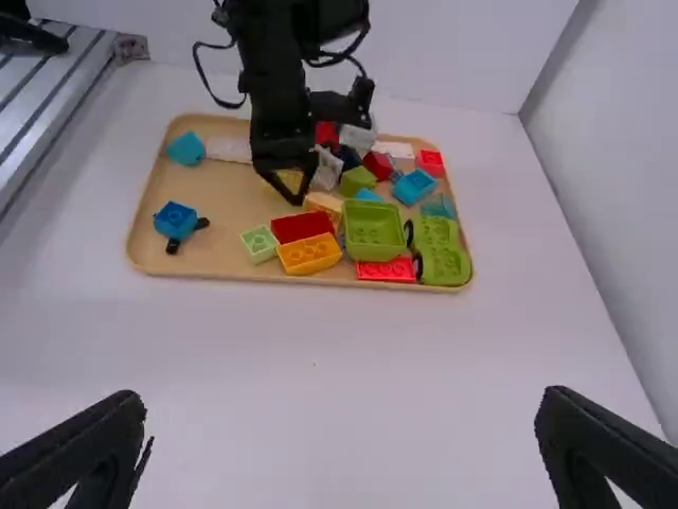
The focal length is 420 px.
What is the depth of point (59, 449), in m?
0.07
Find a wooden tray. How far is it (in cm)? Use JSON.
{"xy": [227, 193], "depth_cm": 49.8}
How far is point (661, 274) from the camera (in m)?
0.45
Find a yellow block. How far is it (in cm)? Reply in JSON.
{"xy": [309, 255], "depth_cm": 43.3}
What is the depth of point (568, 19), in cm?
61.4
